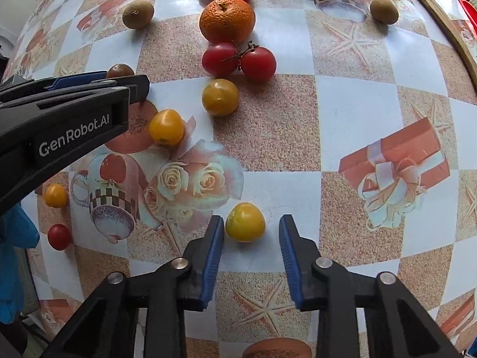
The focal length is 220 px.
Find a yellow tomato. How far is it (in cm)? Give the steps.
Position in the image: (244, 222)
Opposite edges: (230, 212), (263, 234)
Apparent size = sqrt((263 - 230)^2 + (234 - 212)^2) = 40 px
Real size: about 2.1 cm
Depth = focal length * real size / apparent size = 220 * 2.1 / 40 = 11.6 cm
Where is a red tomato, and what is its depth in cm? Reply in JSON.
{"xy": [221, 58], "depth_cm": 11.7}
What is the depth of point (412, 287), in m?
0.116
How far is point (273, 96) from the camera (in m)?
0.132
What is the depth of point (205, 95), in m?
0.119
